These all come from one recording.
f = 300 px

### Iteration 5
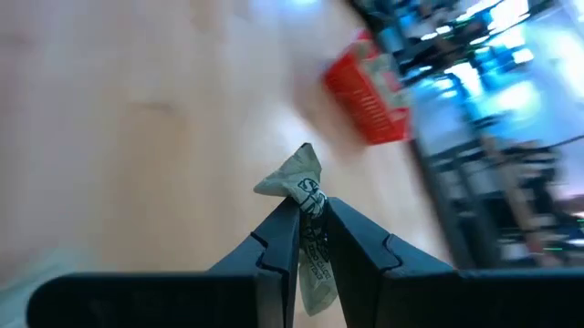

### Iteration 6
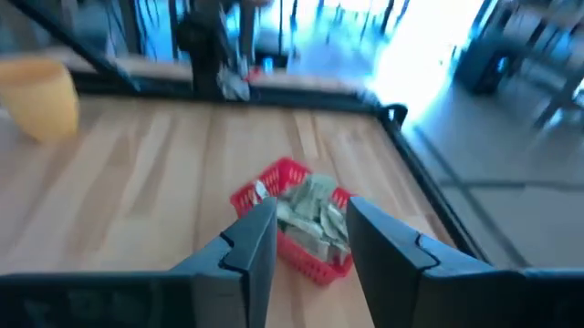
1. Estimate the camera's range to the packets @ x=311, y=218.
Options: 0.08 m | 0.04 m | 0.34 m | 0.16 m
0.34 m
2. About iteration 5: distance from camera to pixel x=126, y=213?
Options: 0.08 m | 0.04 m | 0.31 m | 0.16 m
0.16 m
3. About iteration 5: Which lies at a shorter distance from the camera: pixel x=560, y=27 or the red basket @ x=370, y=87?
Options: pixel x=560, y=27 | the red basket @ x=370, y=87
the red basket @ x=370, y=87
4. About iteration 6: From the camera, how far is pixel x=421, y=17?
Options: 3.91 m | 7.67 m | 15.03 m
3.91 m
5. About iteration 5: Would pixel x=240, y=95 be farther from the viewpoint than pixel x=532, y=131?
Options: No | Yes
No
